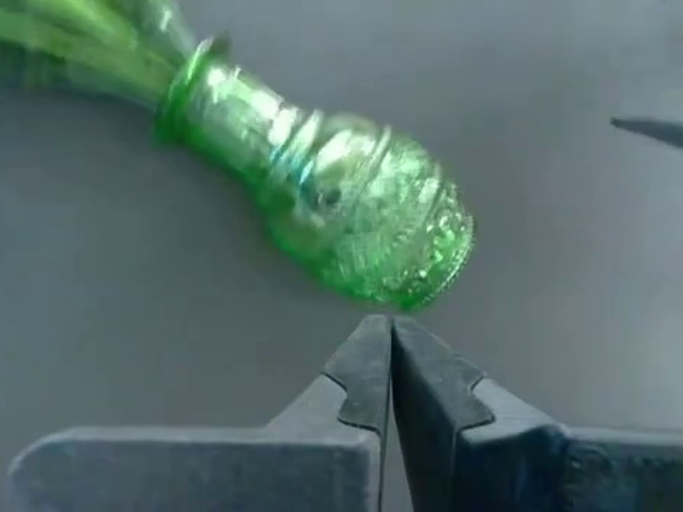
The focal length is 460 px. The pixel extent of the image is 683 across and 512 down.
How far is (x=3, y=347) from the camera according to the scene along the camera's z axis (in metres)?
0.195

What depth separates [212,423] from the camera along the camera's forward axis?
0.743 feet

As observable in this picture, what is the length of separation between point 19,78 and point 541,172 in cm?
27.3

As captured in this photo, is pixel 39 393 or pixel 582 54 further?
pixel 582 54

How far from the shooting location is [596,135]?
297 millimetres

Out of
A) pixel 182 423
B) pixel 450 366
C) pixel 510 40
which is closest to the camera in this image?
pixel 450 366

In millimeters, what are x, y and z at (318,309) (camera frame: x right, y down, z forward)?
(-12, 28, 241)

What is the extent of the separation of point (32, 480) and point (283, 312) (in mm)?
200

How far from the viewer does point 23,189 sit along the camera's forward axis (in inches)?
7.62

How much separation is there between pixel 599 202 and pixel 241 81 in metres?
0.246

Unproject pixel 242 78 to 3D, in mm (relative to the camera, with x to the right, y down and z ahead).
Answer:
(-38, -68, 178)

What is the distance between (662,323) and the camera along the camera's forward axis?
1.086 ft

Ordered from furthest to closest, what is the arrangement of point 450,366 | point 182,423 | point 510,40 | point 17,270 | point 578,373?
point 578,373 > point 510,40 > point 182,423 > point 17,270 > point 450,366

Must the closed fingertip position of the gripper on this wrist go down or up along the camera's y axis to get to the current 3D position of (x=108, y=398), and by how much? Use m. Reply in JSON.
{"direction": "down", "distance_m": 0.045}

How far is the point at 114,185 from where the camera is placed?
0.205 meters

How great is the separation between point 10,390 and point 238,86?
0.525ft

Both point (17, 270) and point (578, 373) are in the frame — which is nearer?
point (17, 270)

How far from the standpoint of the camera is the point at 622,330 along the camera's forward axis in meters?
0.317

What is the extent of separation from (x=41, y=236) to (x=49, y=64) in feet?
0.230

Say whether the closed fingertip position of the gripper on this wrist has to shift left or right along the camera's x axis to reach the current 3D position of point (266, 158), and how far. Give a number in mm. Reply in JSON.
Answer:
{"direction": "left", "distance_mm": 40}

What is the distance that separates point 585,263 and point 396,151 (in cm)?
18.8

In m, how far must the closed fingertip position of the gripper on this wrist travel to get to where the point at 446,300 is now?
0.165

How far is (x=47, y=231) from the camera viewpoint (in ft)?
0.648

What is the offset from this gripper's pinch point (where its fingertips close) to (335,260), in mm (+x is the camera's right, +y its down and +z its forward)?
(-15, -18, 72)

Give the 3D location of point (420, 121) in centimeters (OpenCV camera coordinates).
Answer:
(4.4, -7.4, 25.3)

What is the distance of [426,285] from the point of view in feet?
0.618
